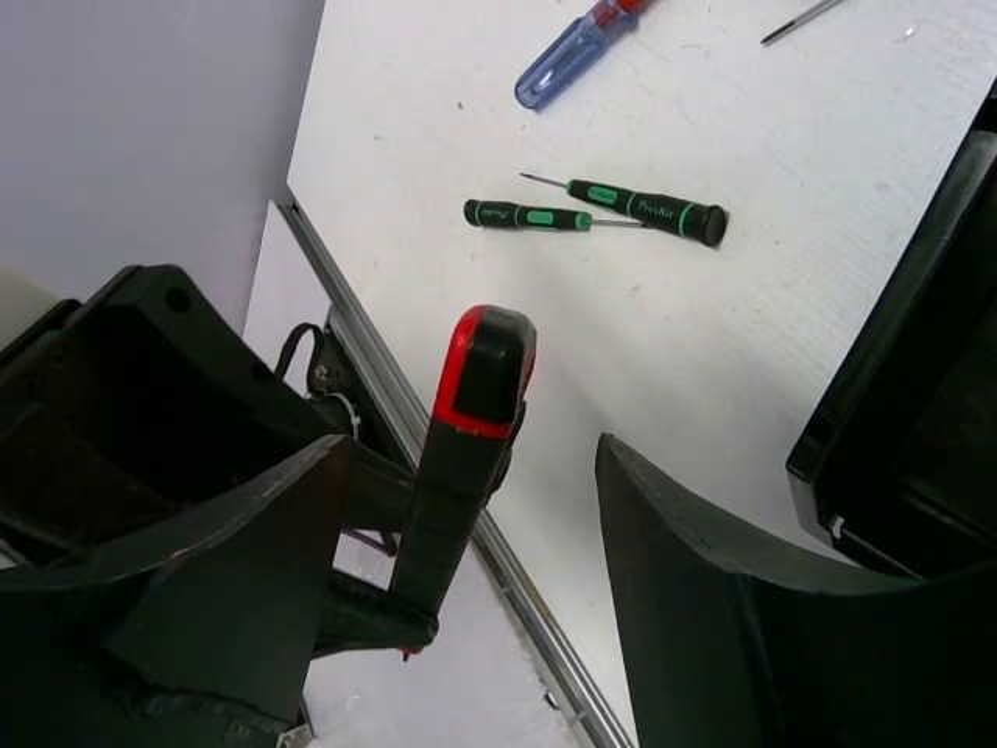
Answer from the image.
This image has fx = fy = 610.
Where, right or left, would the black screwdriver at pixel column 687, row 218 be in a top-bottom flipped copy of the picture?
right
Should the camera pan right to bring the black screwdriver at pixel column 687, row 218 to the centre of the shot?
yes
